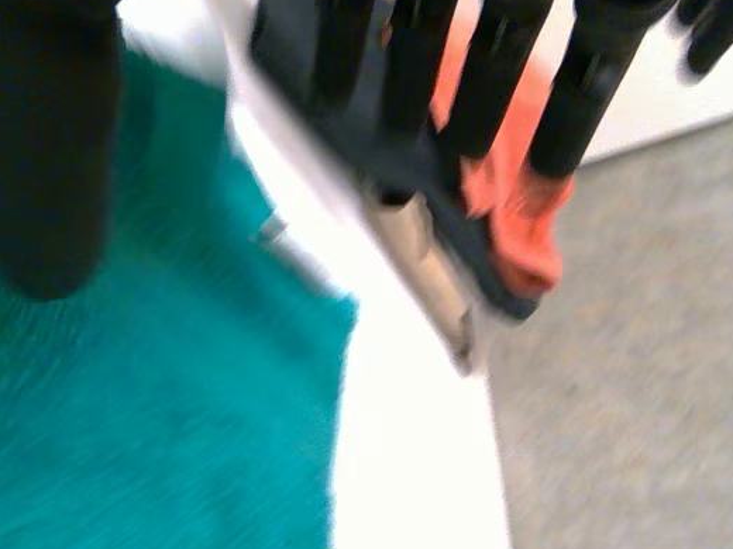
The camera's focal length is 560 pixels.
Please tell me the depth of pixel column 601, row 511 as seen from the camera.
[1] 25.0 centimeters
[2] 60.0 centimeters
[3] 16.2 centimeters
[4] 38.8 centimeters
[2] 60.0 centimeters
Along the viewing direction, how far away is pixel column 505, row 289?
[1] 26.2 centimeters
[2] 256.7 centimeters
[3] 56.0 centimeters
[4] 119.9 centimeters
[3] 56.0 centimeters
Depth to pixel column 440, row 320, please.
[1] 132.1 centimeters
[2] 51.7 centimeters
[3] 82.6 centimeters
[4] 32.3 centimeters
[2] 51.7 centimeters
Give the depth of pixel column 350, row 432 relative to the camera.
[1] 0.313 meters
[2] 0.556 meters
[1] 0.313 meters
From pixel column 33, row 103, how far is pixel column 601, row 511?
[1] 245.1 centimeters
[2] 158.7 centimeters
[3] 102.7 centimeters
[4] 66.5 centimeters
[4] 66.5 centimeters
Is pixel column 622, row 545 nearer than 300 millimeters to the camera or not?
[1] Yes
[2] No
[2] No
